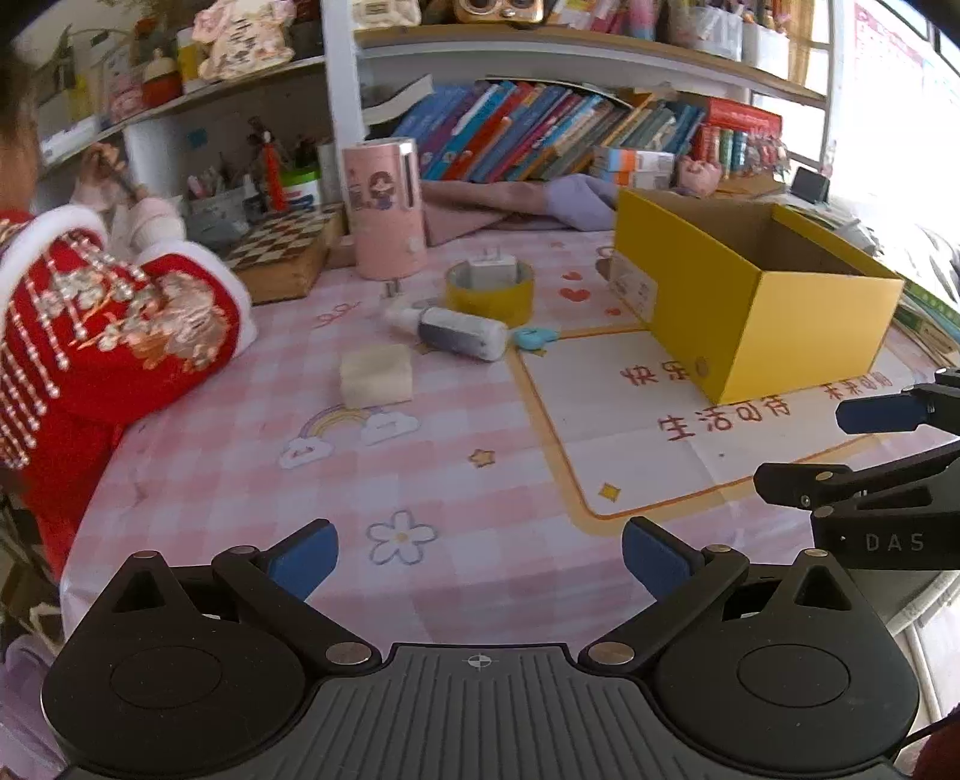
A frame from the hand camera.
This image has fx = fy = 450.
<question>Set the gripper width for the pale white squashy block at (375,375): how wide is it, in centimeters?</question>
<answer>5.2 cm</answer>
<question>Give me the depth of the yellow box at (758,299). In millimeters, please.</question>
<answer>257 mm</answer>
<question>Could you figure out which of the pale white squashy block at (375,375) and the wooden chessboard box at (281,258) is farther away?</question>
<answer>The wooden chessboard box</answer>
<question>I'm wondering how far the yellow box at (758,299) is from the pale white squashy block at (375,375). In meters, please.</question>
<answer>0.277 m</answer>
